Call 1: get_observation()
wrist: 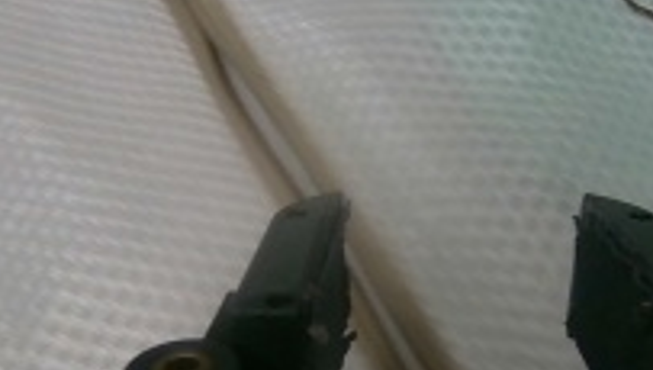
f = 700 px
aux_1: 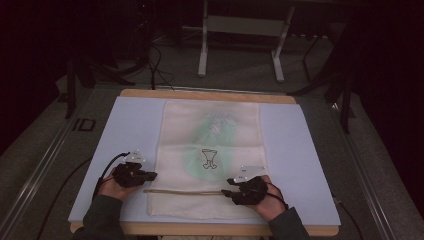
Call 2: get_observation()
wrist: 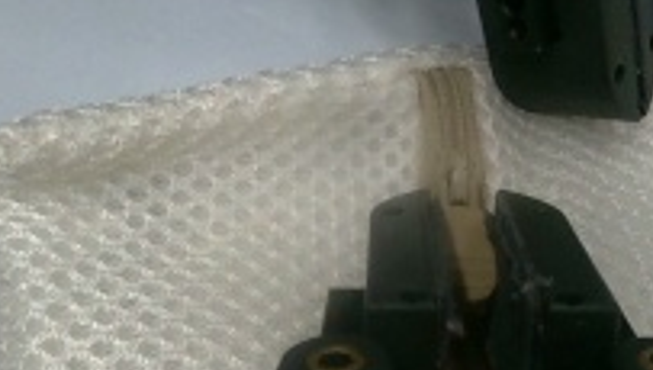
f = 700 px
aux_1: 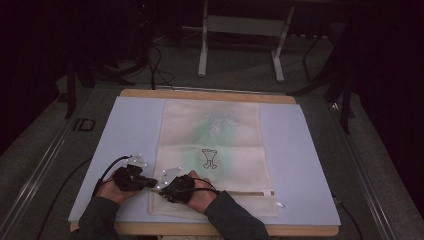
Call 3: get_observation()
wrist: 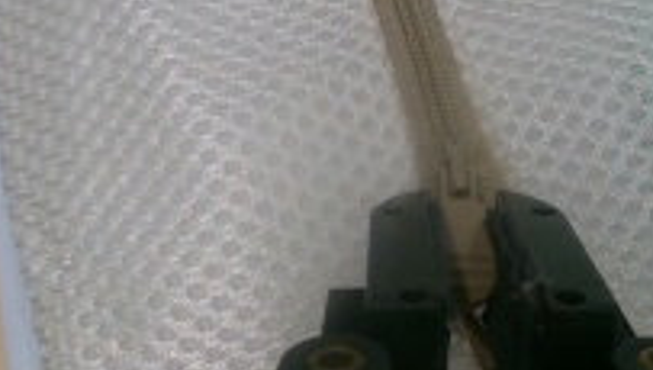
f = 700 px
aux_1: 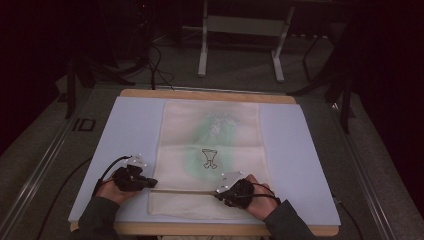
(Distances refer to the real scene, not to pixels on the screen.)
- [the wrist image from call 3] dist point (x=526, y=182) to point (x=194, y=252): 0.059 meters
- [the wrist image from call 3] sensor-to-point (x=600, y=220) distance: 0.125 meters
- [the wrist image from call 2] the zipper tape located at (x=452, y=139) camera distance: 0.108 meters
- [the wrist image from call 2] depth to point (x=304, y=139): 0.122 meters
